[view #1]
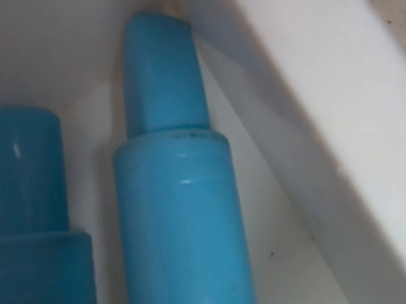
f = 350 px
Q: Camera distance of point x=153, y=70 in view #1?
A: 9.2 cm
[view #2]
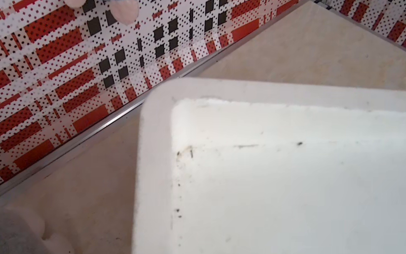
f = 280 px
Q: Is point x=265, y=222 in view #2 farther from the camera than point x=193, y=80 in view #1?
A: yep
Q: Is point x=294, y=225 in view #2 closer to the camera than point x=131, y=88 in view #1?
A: nope
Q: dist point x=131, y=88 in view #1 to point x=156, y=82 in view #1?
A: 0.7 cm
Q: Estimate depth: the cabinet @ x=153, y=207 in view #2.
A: 10.4 cm
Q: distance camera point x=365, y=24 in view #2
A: 72.6 cm
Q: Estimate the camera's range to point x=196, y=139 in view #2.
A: 15.4 cm
